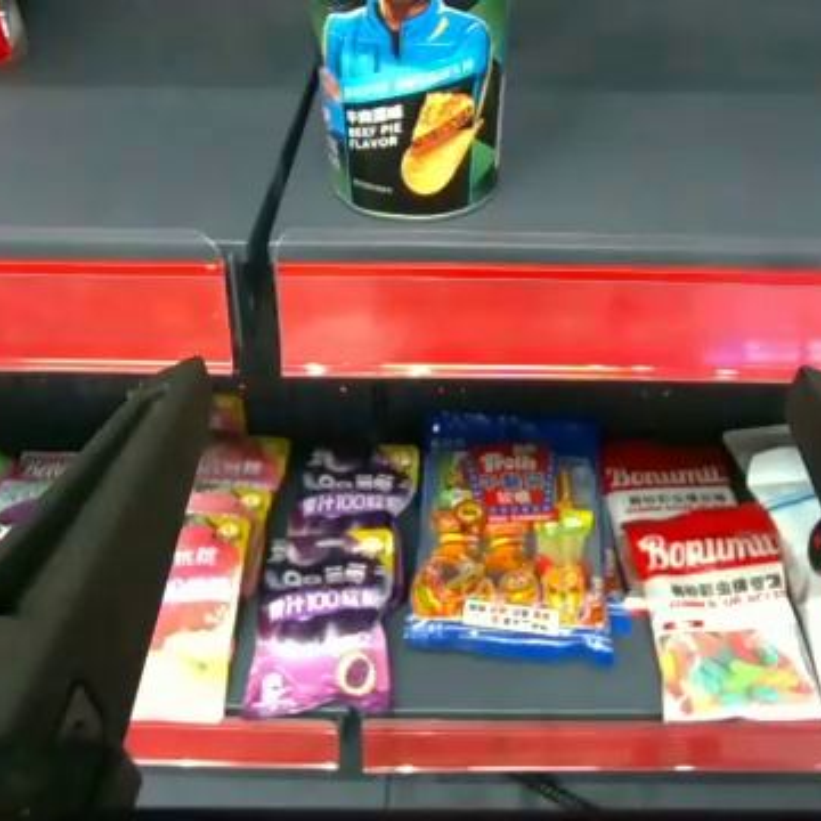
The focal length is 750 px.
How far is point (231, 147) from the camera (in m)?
0.29
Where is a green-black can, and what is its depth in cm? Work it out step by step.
Location: (404, 103)
Opposite edges: (324, 109), (500, 109)
Apparent size = 500 − 324 = 176 px
Actual size ≈ 5.7 cm
Distance from the camera = focal length × actual size / apparent size = 750 × 5.7 / 176 = 24.3 cm
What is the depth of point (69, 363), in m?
0.26
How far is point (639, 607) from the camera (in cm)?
57.7
